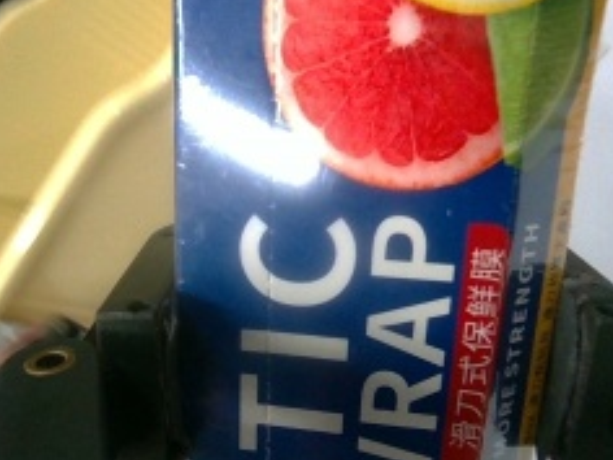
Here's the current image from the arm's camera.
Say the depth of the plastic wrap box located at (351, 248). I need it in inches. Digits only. 2.9
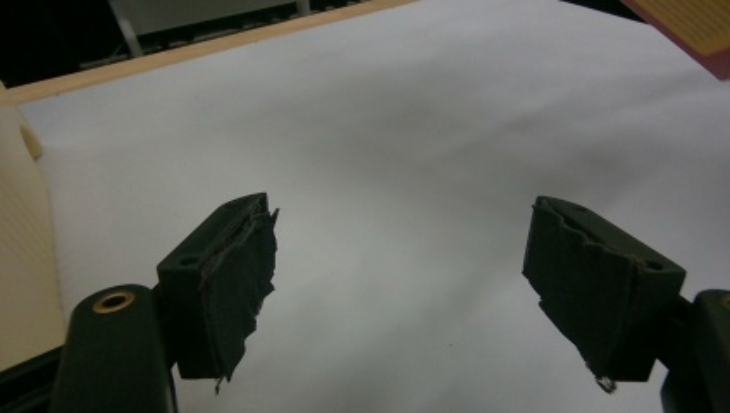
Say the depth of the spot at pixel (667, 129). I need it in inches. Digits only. 11.6
